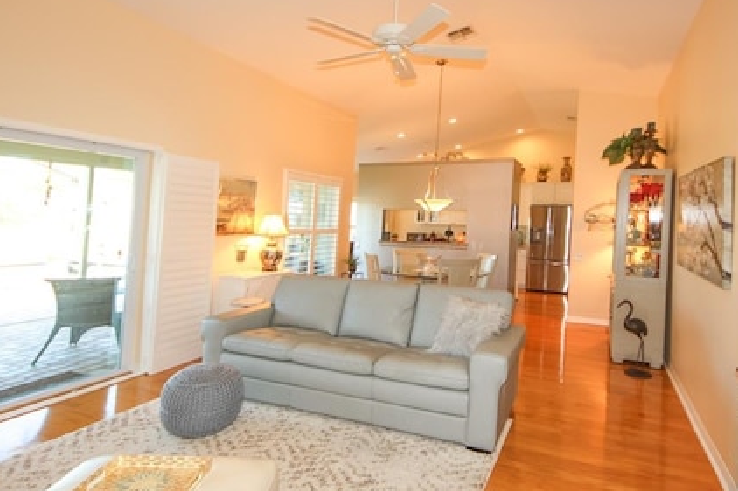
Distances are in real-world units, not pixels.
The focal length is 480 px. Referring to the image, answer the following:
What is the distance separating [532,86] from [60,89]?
6107 mm

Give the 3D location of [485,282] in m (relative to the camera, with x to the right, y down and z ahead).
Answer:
(1.85, 0.61, 7.54)

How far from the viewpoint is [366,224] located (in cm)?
1076

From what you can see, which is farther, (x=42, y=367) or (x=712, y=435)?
(x=42, y=367)

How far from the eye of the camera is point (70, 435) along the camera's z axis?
10.1 ft

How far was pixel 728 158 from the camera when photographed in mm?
2875

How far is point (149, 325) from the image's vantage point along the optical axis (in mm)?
4497

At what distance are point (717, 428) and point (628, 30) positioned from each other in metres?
3.77

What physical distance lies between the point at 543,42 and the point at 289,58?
8.98 ft

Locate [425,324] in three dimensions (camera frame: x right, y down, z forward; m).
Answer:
(0.46, 0.64, 3.77)

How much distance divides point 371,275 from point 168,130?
3743mm

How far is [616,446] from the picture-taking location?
3.11 meters

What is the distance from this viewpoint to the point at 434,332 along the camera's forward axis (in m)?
3.70

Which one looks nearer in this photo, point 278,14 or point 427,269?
point 278,14

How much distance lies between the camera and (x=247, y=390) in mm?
3715

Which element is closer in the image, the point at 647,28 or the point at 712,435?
the point at 712,435

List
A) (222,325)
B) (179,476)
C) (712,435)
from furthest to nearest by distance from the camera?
(222,325) → (712,435) → (179,476)

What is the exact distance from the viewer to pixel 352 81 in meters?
6.45

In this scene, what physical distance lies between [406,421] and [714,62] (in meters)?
3.38

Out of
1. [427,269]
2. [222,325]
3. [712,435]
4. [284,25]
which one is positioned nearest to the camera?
[712,435]

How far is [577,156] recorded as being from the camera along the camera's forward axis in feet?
24.8

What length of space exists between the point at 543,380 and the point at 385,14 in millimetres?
3709

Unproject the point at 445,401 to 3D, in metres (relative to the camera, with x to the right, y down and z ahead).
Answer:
(0.50, 1.02, 3.04)
